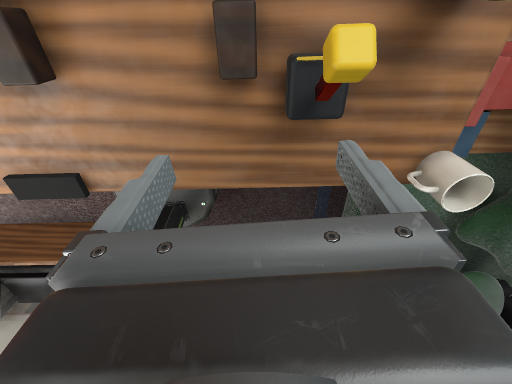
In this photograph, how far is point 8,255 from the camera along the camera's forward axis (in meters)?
1.421

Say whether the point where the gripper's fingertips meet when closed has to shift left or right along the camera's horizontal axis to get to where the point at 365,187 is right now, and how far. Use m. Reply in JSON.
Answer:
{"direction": "right", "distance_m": 0.055}

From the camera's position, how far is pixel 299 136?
0.490 metres

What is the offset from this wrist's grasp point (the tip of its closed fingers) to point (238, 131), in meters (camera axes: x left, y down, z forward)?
(0.034, -0.100, 0.320)

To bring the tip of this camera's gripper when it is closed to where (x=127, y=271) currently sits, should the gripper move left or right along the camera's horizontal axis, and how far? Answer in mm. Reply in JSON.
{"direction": "left", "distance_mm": 34}

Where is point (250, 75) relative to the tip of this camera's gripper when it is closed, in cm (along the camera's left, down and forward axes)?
(0.7, -16.2, 21.5)

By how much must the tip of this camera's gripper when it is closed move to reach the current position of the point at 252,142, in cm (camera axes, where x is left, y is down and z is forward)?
(0.6, -8.1, 33.4)

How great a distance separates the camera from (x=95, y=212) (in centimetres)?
159.7

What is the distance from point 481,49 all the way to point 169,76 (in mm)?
531

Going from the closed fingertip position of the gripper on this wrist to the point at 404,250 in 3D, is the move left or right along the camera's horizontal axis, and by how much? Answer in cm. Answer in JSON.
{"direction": "right", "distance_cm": 4.2}

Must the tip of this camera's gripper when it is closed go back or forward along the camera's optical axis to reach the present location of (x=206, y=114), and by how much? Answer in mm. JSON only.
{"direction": "forward", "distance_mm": 300}

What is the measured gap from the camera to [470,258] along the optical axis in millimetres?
1229

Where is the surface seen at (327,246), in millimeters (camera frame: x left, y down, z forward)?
(-20, 15, 68)

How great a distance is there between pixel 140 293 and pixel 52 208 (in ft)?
6.564

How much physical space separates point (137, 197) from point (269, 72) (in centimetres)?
37.6

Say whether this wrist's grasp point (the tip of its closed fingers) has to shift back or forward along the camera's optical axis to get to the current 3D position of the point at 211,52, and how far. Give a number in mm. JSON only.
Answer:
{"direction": "forward", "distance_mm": 240}

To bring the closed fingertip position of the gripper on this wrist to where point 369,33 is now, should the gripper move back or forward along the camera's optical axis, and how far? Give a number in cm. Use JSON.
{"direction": "forward", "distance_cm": 8.2}

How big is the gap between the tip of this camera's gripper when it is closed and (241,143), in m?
0.346

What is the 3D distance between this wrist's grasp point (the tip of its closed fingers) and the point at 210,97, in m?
0.331

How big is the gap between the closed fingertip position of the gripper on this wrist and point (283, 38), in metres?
0.327
